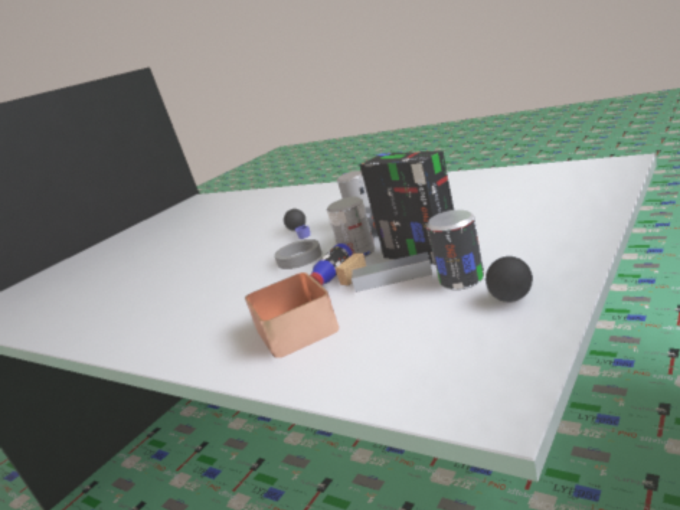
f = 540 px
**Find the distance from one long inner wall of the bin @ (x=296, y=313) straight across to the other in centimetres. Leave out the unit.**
10.3

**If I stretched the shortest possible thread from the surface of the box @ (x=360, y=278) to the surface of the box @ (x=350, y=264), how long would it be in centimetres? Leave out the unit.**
0.8

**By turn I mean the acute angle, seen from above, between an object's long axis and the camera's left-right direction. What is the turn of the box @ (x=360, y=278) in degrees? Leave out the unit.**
3

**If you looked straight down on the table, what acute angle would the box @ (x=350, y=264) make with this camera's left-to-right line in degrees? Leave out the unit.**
52

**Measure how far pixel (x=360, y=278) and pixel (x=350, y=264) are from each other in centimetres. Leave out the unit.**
5.4

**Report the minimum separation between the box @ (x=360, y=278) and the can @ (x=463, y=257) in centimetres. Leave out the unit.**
2.6

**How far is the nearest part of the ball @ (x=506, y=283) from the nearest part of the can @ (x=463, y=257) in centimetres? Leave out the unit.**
4.2

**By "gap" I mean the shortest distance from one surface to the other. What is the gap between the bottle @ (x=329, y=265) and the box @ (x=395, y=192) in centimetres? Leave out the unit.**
6.0

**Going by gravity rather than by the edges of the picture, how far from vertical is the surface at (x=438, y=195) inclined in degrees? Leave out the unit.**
0

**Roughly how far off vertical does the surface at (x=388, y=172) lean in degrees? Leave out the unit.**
1

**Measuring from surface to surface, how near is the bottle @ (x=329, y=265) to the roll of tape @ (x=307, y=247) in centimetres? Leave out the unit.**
6.3

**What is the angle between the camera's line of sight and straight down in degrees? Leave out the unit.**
69

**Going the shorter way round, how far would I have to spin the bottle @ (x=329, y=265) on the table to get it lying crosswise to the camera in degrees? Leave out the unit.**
63

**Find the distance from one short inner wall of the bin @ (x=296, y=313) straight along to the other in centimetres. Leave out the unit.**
12.1

